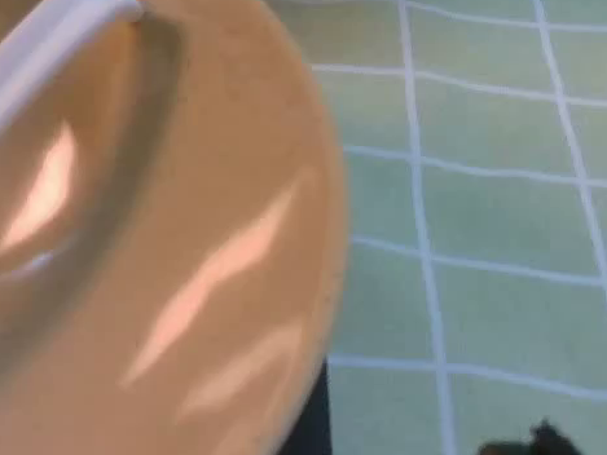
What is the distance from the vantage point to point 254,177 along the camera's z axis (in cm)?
21.2

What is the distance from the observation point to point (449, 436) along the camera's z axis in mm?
260

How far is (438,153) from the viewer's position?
1.082ft

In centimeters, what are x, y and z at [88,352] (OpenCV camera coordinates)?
(-4.2, 2.4, 22.5)

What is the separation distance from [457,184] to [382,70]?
0.054m

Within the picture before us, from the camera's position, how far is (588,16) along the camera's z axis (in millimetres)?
389

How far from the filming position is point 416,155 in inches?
12.95

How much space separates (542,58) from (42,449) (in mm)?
218

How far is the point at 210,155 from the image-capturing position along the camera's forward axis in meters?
0.223

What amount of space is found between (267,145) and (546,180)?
13.6 centimetres

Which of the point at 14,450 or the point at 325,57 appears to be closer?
the point at 14,450

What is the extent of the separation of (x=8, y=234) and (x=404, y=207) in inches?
4.34

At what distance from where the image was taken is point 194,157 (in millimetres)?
226

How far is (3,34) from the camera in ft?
0.815

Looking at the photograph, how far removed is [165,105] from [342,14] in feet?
0.506

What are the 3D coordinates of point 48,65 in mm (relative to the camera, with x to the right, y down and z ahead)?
(-49, -31, 223)

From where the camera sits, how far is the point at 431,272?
296 millimetres

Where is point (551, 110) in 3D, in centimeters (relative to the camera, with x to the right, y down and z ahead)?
(7.3, -3.4, 35.0)
